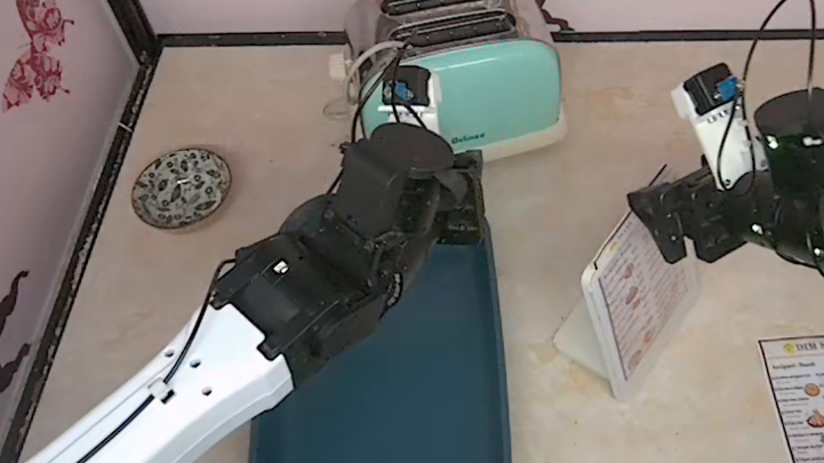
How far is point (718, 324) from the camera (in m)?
0.94
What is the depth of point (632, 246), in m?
0.80
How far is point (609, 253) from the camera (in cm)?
76.6
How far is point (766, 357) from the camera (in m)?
0.92
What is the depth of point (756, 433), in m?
0.87
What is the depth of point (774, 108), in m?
0.58
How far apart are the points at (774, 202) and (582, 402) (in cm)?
39.2
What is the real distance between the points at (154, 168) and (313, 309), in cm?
61.9
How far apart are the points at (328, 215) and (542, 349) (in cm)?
45.6
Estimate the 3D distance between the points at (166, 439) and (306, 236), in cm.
15.5
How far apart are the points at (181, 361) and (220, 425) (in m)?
0.04
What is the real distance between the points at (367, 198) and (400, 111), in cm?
10.6
